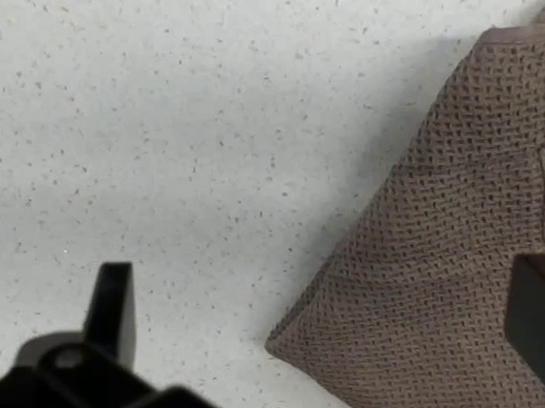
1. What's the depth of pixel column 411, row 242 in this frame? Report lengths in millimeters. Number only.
343
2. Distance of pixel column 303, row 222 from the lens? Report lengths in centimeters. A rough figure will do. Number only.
38
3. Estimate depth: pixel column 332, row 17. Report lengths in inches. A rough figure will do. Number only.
13
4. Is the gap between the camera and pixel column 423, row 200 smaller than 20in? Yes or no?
Yes.
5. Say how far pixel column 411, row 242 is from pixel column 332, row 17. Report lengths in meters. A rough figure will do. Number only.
0.11
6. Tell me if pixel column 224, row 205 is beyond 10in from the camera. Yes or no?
Yes.
